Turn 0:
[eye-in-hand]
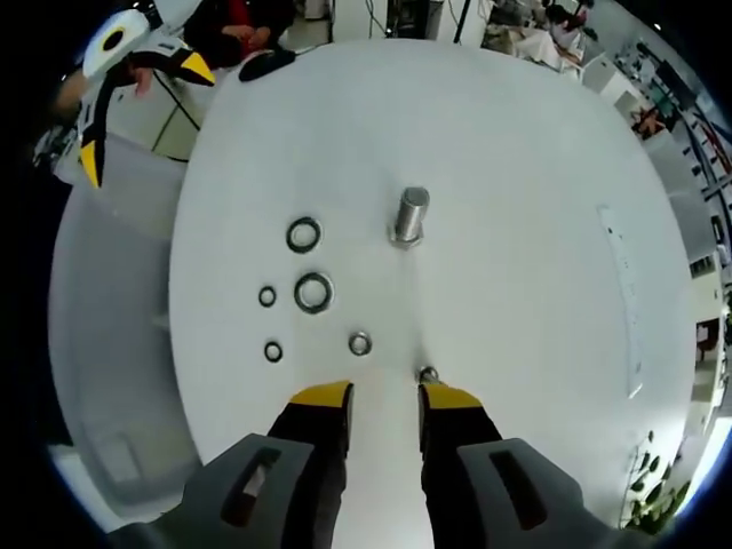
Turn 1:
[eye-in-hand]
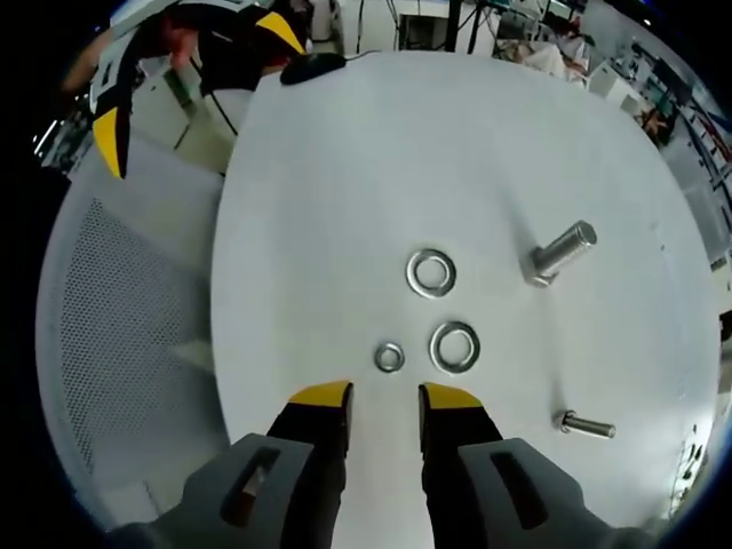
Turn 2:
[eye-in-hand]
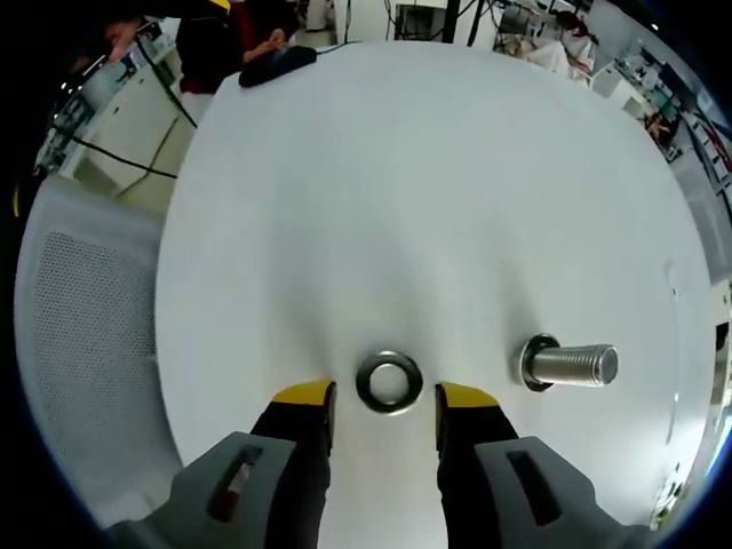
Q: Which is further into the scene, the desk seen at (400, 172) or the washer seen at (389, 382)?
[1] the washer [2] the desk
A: [2]
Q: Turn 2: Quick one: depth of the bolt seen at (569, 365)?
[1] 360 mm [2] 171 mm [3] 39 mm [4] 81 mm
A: [4]
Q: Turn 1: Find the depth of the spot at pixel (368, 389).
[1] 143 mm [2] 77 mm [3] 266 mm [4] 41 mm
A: [1]
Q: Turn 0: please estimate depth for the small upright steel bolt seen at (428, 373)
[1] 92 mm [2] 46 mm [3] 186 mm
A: [3]
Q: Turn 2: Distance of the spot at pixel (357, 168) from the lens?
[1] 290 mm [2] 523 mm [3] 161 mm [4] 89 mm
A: [3]
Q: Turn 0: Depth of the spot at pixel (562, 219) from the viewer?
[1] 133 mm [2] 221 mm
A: [2]
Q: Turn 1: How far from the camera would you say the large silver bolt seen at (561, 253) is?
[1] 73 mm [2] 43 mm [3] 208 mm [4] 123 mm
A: [4]
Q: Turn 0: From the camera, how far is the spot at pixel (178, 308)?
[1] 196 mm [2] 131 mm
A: [1]
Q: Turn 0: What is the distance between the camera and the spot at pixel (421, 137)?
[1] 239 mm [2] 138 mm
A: [1]
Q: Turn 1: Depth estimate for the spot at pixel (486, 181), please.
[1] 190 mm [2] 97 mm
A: [1]
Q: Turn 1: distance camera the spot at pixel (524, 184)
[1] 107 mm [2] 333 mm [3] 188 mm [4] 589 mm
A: [3]
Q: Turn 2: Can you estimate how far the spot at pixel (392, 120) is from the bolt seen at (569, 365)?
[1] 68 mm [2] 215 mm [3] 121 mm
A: [2]
